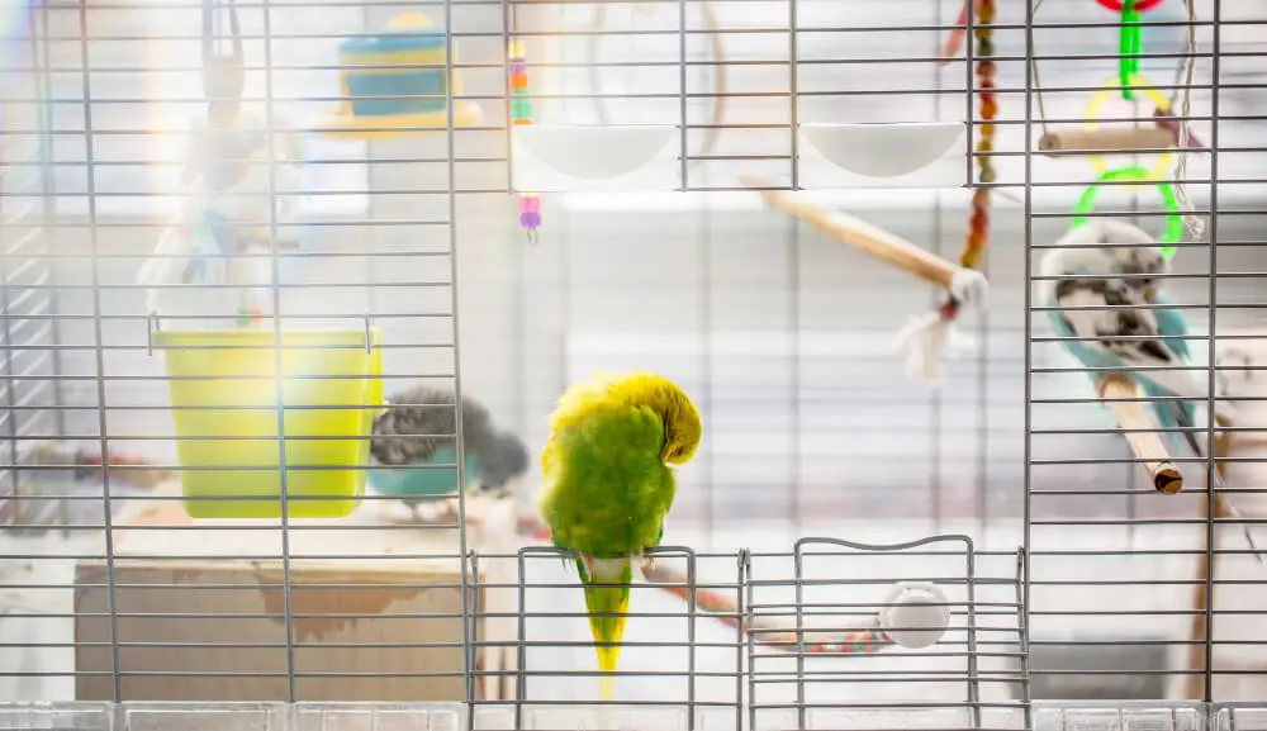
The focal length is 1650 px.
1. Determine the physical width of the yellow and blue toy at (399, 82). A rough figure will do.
Close to 91 millimetres.
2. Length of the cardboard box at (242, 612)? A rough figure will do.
About 270 millimetres.
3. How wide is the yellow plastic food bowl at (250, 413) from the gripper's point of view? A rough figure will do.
It measures about 115 millimetres.
